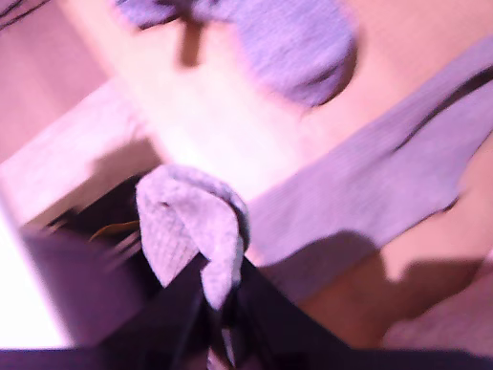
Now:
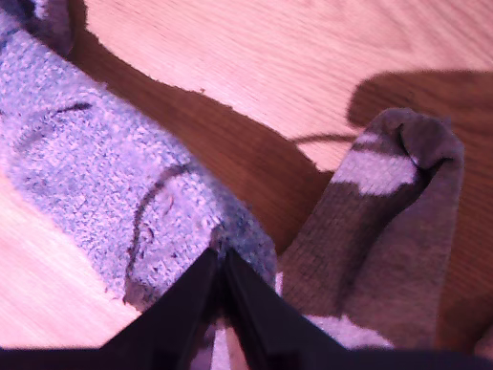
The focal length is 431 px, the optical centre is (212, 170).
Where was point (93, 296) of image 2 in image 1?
[236, 116]
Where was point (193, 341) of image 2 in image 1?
on the gripper
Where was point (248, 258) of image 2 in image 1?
moved
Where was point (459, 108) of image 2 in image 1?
out of view
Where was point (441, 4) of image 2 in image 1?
out of view
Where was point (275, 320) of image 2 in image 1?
on the gripper
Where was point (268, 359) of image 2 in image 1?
on the gripper
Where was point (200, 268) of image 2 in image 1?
on the gripper
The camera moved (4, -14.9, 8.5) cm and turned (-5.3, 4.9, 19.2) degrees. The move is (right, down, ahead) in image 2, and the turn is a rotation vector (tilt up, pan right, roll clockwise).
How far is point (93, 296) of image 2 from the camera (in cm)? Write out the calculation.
Match in image 1: (236, 116)
Lens distortion: small
With the camera's turn undone = (236, 116) rotated by (5.3, -4.9, -19.2) degrees = (174, 77)
Parallax in y = 77 − 296 = -219 px
Pixels from centre = 77 − 170 = -93 px
Depth = (focal length × move down − pixels from centre × move ahead) ÷ parallax = (431 × (-14.9) − (-93) × 8.5) ÷ (-219) = (-6421.9 − (-790.5)) ÷ (-219) = -5631.4 ÷ (-219) = 25.7 cm
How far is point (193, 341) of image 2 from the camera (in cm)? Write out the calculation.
Match in image 1: it moves with the camera, so can't triangulate
Depth ≈ 8.6 cm
